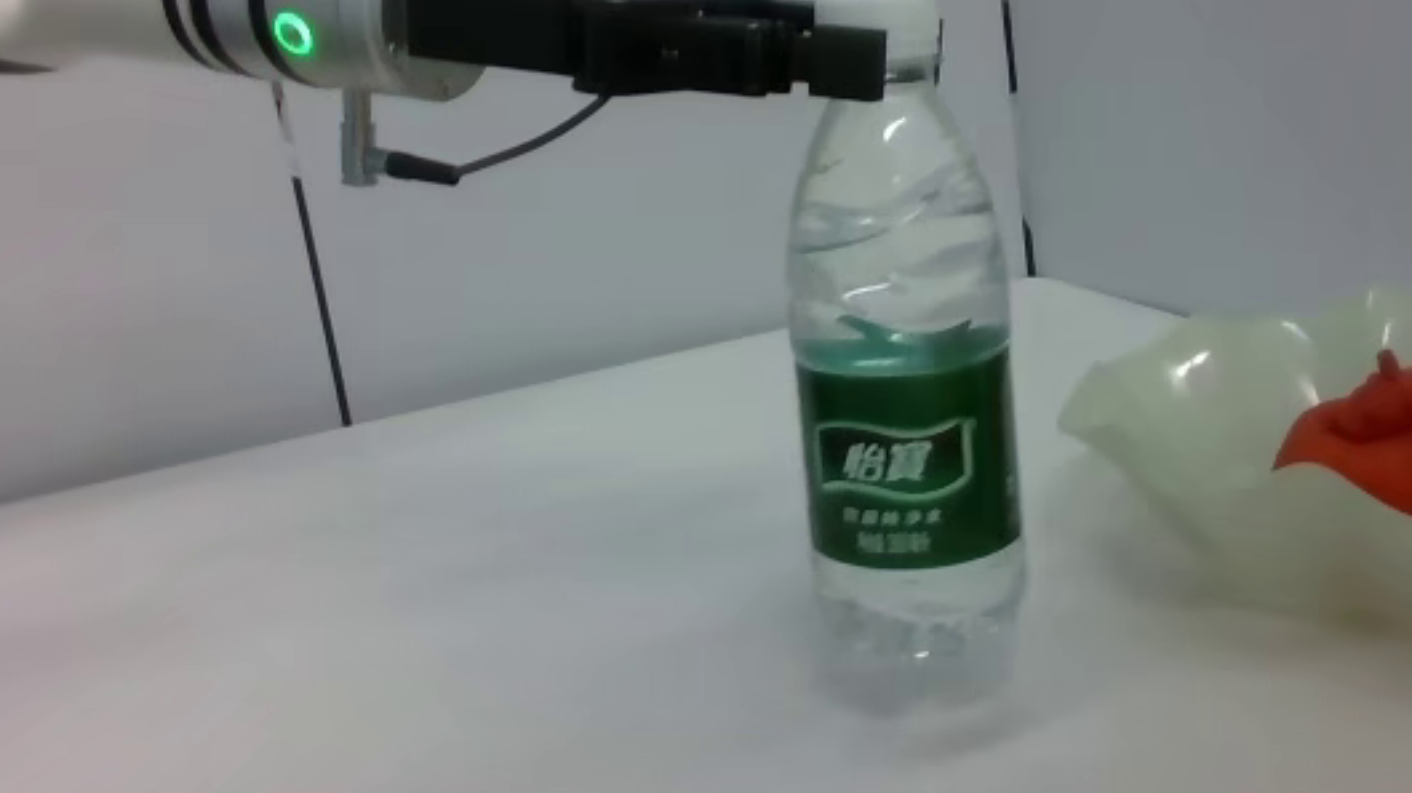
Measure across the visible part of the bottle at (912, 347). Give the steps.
Physical span ≈ 5.9 cm
Endpoints: (798, 354), (1008, 342)
Apparent span = sqrt((1008 - 798)^2 + (354 - 342)^2) = 210 px
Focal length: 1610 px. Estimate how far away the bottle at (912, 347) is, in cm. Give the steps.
Distance from the camera = focal length * physical span / apparent span = 1610 * 5.9 / 210 = 45.2 cm
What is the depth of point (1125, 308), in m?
0.87
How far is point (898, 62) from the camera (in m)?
0.43
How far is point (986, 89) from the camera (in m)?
0.94
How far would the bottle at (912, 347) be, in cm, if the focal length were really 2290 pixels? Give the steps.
Distance from the camera = focal length * physical span / apparent span = 2290 * 5.9 / 210 = 64.3 cm
